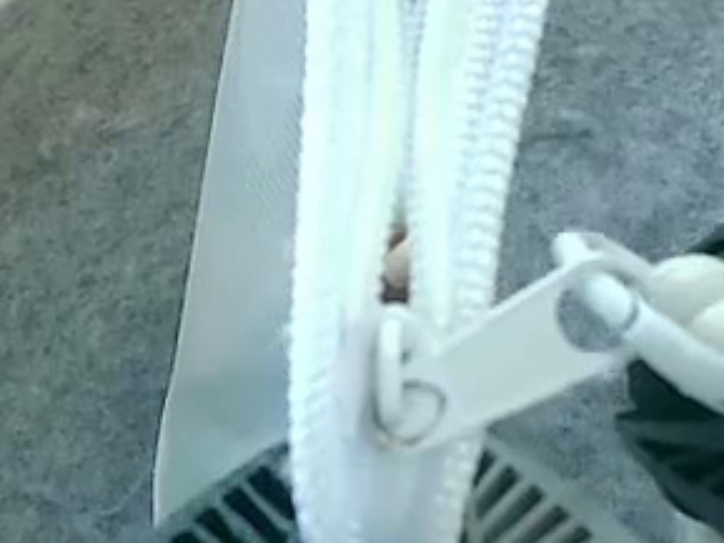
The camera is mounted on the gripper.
The range from the camera to pixel [149, 306] is 33cm.
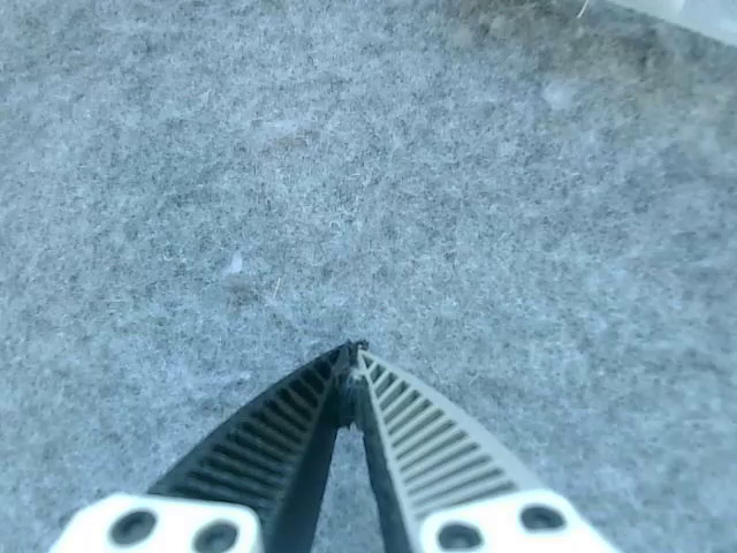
The range from the camera to pixel [583, 176] is 13cm.
